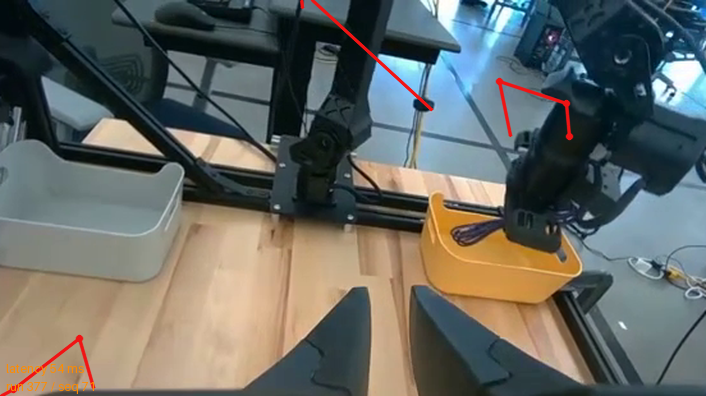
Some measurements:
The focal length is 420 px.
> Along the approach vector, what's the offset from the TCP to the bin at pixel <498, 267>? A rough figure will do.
37 cm
